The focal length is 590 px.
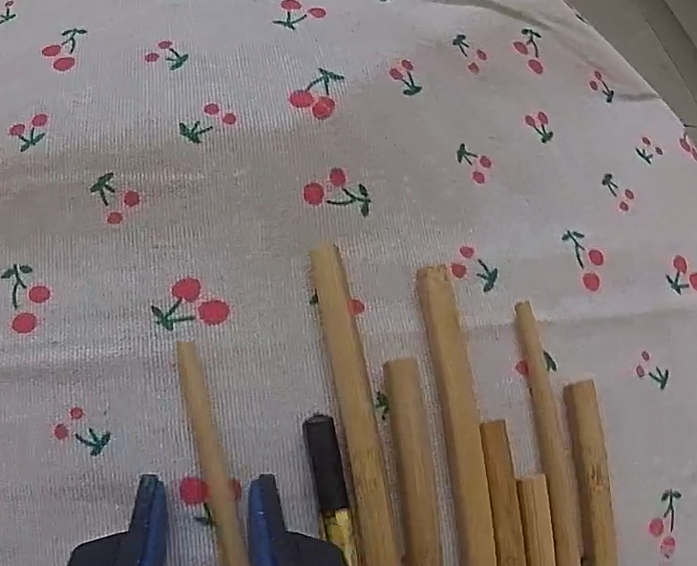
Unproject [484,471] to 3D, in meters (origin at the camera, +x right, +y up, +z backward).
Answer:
(0.033, -0.042, -0.129)

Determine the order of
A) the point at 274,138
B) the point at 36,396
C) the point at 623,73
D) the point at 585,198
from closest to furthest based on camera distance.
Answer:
the point at 36,396 < the point at 274,138 < the point at 585,198 < the point at 623,73

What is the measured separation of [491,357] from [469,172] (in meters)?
0.05

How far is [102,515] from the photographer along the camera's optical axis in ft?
0.37

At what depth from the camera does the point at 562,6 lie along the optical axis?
0.20m

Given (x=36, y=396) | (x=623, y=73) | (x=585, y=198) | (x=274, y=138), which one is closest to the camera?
(x=36, y=396)

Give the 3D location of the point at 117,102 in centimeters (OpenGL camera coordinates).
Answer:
(-5.9, 5.0, -14.5)

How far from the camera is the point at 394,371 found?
13.4 cm

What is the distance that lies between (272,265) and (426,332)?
4.1cm

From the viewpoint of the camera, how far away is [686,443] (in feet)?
0.48

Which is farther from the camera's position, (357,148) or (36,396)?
(357,148)

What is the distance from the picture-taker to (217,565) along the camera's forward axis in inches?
4.46

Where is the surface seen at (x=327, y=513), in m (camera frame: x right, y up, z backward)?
(-0.003, -0.049, -0.120)

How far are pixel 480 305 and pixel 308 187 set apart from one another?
0.05 metres

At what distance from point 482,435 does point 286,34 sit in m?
0.12

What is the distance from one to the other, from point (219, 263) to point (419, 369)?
54mm

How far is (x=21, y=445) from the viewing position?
0.11 metres

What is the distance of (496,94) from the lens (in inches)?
6.93

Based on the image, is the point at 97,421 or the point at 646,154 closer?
the point at 97,421

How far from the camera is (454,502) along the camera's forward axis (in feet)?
0.42

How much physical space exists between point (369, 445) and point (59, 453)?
0.228 ft

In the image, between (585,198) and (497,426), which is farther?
(585,198)

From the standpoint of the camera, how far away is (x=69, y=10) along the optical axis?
158 mm
